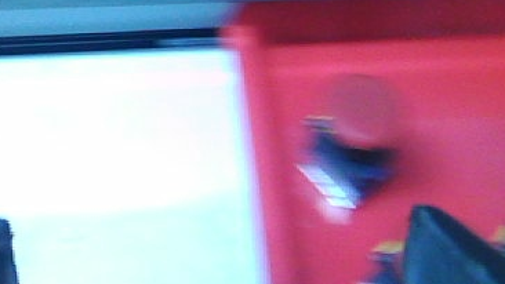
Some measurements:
The true width of the red cap at pixel (363, 105) is 3.2 centimeters.
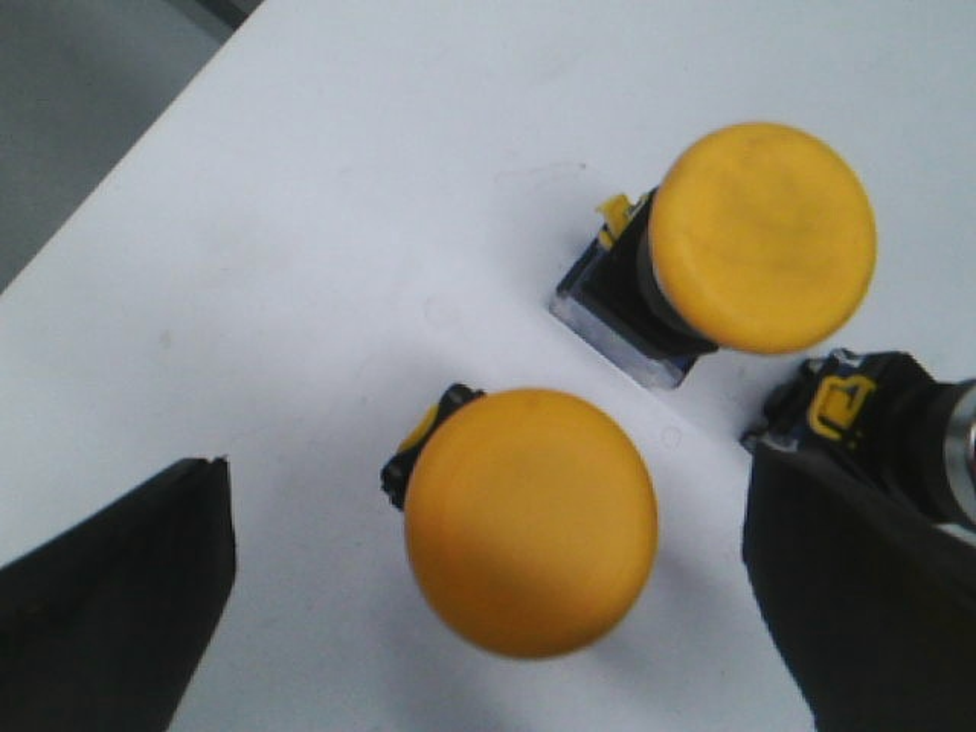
The true width of the yellow button at pixel (529, 511) is 3.7 centimeters.
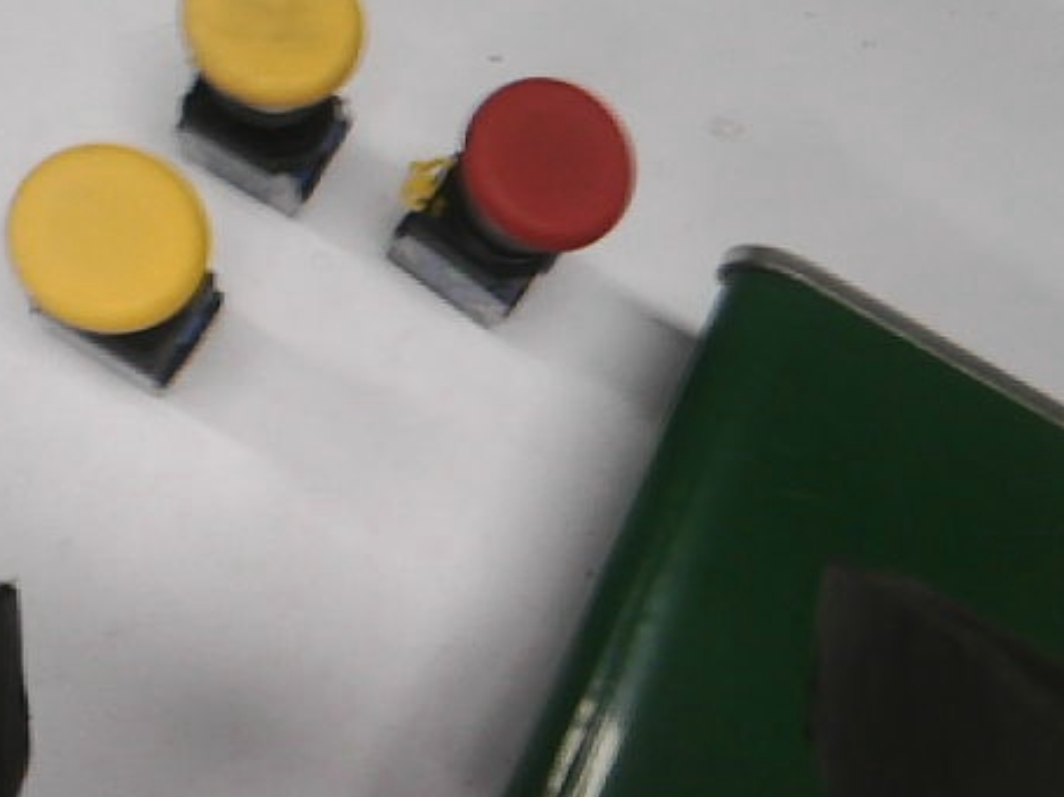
The true width of the red button at pixel (548, 162) is 3.7 centimeters.
